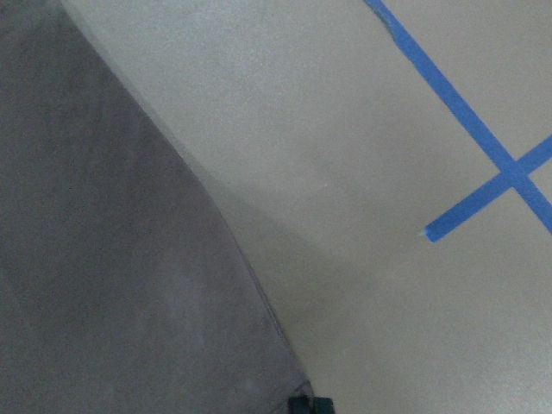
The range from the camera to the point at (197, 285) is 22.0 cm.
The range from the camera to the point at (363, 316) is 21.9 cm.
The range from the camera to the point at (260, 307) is 21.7 cm.
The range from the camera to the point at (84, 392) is 21.4 cm.
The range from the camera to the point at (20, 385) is 21.4 cm.
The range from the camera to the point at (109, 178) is 23.3 cm.
